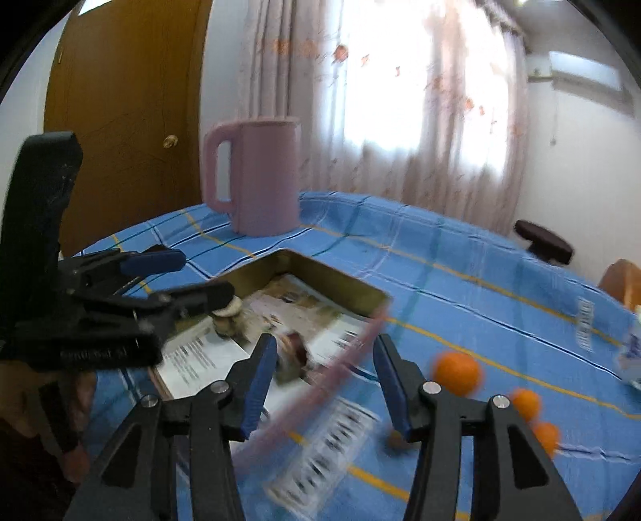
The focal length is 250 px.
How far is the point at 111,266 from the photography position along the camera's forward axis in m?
0.13

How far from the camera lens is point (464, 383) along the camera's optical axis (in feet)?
0.51

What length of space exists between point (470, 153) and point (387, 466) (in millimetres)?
1827

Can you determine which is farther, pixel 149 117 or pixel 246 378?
pixel 149 117

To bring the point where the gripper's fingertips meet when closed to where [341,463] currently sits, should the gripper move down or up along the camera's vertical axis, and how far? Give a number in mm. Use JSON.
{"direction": "down", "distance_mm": 87}

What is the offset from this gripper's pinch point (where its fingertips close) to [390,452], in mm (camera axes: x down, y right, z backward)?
(86, 45, -5)

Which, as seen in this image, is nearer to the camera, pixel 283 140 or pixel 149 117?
pixel 283 140

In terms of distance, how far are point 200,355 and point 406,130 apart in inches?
53.69

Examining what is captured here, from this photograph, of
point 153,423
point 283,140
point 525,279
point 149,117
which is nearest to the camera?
point 153,423

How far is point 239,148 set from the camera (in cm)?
35.7

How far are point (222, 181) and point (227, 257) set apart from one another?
64.4 centimetres

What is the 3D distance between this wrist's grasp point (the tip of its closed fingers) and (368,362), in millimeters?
96

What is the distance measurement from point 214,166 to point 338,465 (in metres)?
0.42

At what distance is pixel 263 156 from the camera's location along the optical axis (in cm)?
36.6

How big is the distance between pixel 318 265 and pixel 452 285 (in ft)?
0.65

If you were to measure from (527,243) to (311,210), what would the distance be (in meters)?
2.10

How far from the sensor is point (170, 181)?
85.3cm

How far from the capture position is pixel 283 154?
14.78 inches

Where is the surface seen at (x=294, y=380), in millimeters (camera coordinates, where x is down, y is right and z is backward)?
(84, -23, -185)

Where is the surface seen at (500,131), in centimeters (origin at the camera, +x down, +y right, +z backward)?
(-115.0, 141.4, -131.7)

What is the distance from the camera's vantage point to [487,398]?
0.16m

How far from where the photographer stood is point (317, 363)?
202 millimetres

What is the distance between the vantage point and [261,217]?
416 millimetres

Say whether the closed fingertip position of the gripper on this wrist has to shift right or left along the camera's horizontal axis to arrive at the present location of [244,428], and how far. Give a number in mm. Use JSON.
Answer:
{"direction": "left", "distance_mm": 25}

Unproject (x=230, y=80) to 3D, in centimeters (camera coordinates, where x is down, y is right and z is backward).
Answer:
(-75.7, -36.2, -67.8)

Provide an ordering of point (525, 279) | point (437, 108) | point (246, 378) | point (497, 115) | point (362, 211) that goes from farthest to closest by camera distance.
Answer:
1. point (497, 115)
2. point (437, 108)
3. point (362, 211)
4. point (525, 279)
5. point (246, 378)

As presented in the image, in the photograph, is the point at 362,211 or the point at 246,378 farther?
the point at 362,211
